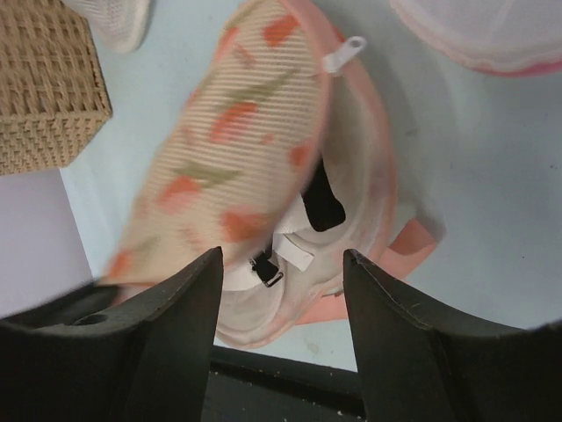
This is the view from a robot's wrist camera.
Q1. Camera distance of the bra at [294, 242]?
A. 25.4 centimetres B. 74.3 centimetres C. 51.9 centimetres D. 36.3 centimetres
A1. A. 25.4 centimetres

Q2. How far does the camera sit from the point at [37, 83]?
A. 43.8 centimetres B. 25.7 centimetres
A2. A. 43.8 centimetres

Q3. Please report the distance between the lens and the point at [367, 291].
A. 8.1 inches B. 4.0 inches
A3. B. 4.0 inches

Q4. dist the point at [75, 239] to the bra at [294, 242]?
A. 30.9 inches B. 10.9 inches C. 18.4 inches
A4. A. 30.9 inches

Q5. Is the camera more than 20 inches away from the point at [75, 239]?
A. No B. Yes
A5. B. Yes

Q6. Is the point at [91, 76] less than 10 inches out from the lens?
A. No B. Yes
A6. A. No

